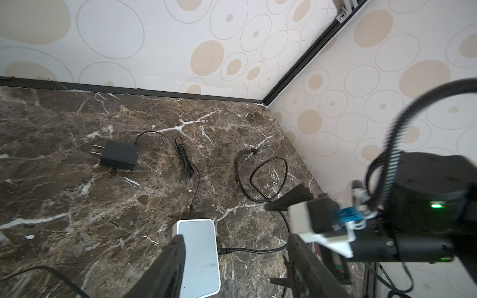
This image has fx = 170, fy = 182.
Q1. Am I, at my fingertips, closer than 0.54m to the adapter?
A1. Yes

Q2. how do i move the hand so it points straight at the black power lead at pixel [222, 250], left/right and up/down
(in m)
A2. Left 0.022m / down 0.209m

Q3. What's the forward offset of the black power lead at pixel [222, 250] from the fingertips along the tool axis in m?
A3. Approximately 0.136m

